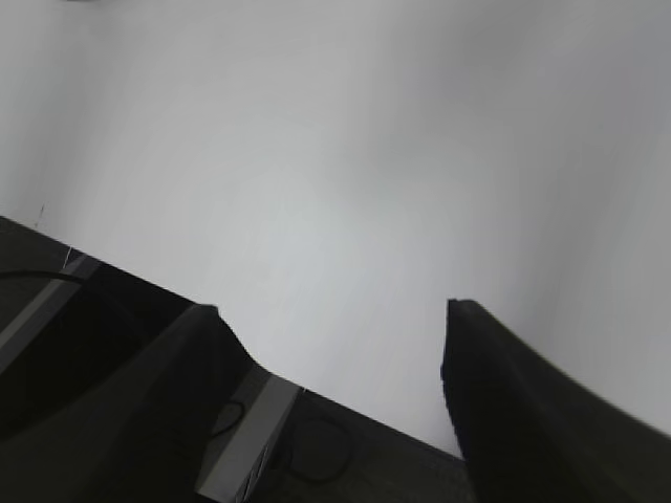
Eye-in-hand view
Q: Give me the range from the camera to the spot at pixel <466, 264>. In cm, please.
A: ~30.8 cm
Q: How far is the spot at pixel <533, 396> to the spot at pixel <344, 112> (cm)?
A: ~24.6 cm
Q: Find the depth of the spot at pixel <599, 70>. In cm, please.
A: ~27.9 cm
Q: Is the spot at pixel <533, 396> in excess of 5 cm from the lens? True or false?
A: true
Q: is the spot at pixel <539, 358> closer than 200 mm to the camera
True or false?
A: true
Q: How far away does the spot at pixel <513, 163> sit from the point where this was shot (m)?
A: ~0.294 m
